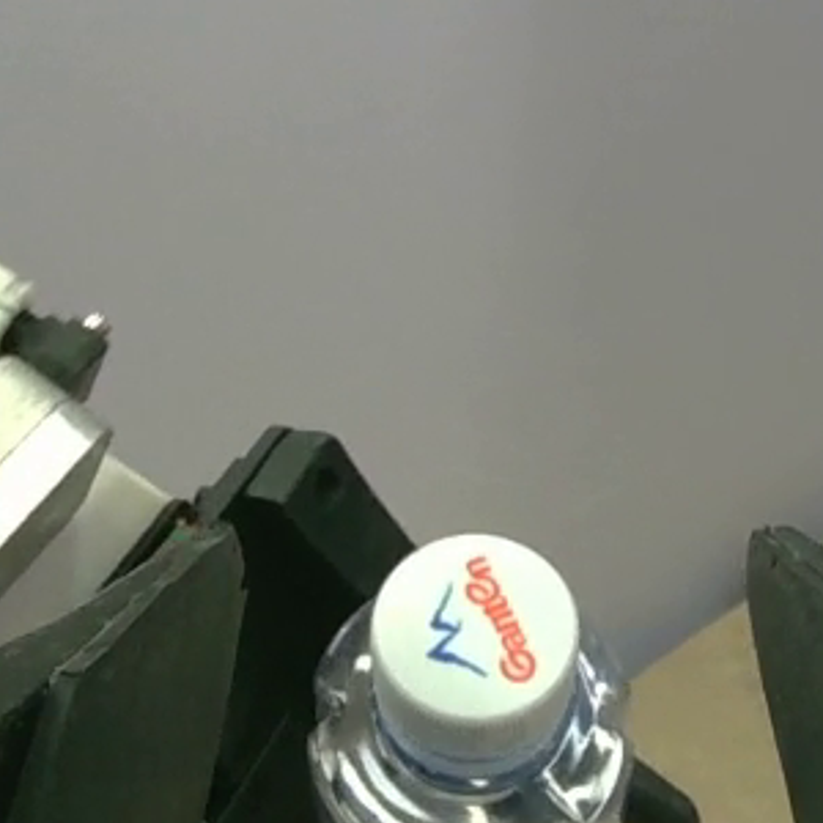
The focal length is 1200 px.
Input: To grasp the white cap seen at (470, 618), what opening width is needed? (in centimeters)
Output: 3.2 centimeters
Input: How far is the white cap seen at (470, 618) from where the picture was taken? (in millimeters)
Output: 187 millimeters
